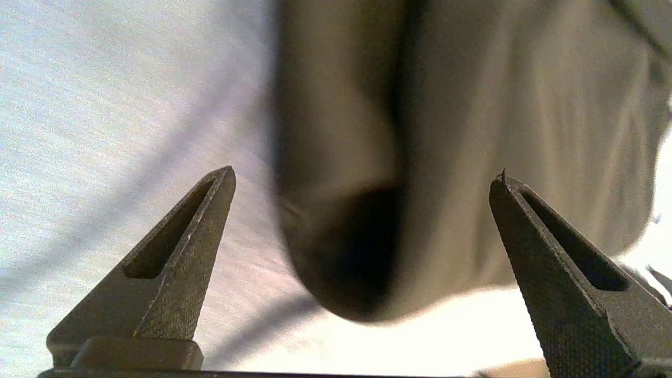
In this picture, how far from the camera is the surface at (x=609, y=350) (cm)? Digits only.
6.6
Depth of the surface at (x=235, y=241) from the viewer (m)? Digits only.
0.168
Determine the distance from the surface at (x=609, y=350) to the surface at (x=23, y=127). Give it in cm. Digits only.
16.8
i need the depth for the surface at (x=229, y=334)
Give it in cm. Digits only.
18.3
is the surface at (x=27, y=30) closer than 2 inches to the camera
nope
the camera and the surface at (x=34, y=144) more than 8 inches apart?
nope
